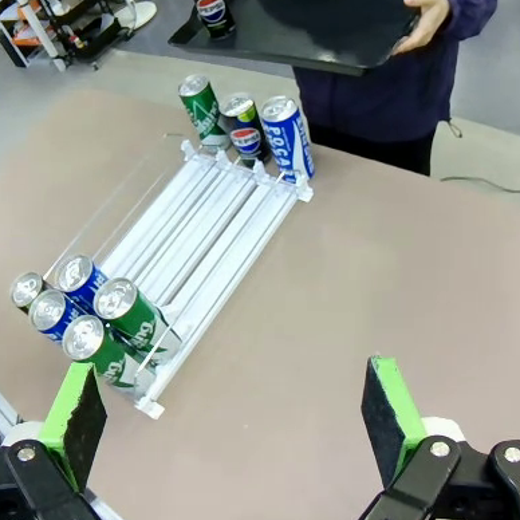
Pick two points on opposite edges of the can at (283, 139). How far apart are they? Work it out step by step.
Actual size ≈ 5.0 cm
Endpoints: (269, 144), (305, 133)
Size in the image = √((305 - 269)² + (144 - 133)²) = 38 px
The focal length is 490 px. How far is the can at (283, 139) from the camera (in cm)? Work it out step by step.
Depth = focal length · actual size / size in the image = 490 · 5.0 / 38 = 64.5 cm
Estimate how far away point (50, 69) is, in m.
2.941
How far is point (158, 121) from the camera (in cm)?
101.7
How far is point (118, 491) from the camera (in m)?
0.564
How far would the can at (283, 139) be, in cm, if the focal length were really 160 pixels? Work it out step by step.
Depth = focal length · actual size / size in the image = 160 · 5.0 / 38 = 21.1 cm
